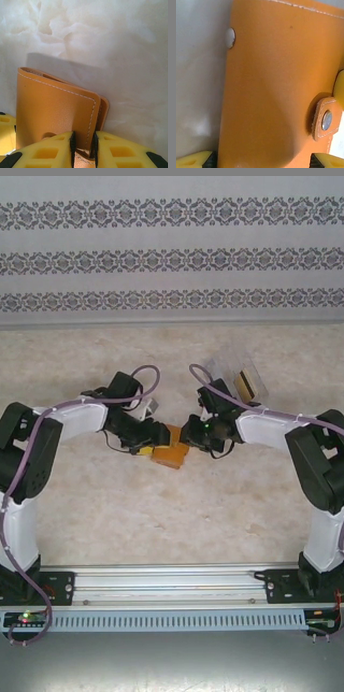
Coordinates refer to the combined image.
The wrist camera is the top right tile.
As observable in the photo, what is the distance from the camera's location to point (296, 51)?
0.260 feet

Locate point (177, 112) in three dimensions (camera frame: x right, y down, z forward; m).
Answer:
(-0.029, 0.010, 0.077)

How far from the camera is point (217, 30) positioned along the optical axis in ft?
0.252

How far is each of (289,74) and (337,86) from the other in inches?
1.59

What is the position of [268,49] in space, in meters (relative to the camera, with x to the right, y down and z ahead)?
(0.003, -0.011, 0.070)

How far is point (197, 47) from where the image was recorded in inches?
2.91

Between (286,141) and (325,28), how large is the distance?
5.0cm

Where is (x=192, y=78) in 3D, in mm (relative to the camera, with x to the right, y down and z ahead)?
(-24, -2, 76)

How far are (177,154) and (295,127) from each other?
0.160 feet

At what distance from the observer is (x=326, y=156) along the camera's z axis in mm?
84

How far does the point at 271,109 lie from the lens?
7.9 cm

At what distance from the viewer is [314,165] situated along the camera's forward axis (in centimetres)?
8.6

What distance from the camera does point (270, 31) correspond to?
0.226 ft

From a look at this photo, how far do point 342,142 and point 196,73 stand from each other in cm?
15.5

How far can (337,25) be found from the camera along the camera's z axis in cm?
9.4

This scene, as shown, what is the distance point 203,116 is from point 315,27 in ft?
0.183

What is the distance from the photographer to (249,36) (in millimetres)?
67

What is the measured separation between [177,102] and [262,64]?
0.108ft

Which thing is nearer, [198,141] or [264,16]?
[264,16]
